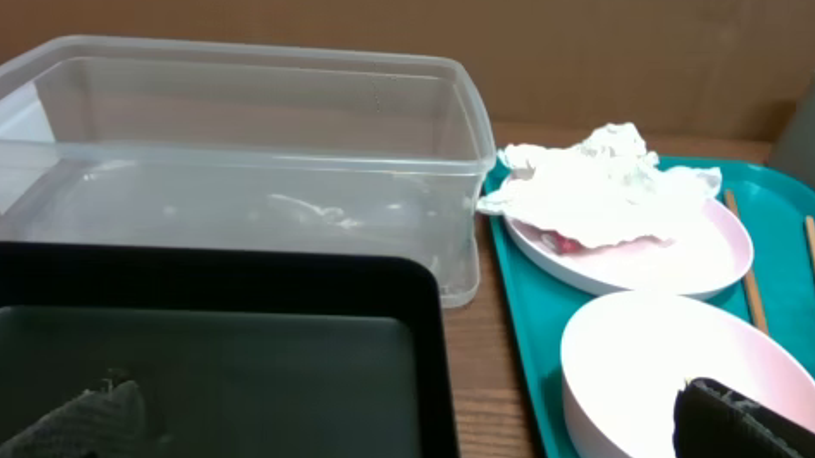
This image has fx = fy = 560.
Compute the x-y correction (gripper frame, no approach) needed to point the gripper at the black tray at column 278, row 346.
3.0 inches to the left and 5.6 inches down.

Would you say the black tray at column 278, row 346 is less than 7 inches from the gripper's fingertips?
No.

